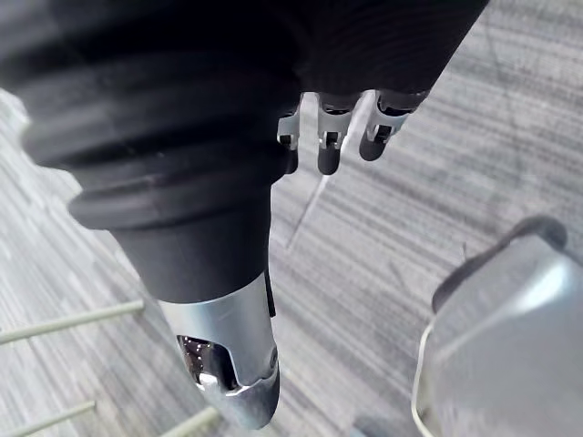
The spot at 418,253 — depth? Round it. Answer in a sentence. -> The spot at 418,253 sits 42 cm from the camera.
The spot at 123,284 closer than the spot at 501,238? Answer yes or no. -> No.
Say the depth of the spot at 274,241. Round it. Answer in a sentence. -> The z-distance from the camera to the spot at 274,241 is 55 cm.
Would you say the spot at 39,255 sits under 210 cm away from the camera? Answer yes or no. -> Yes.
How far does the spot at 487,219 lie from the point of view of this shot? Round it. Answer in a sentence. -> From where the picture was taken, the spot at 487,219 is about 38 cm away.
How long would a straight line from the spot at 487,219 to the spot at 274,241 be? Round it. Answer in a sentence. -> As the crow flies, the spot at 487,219 to the spot at 274,241 is 35 cm.
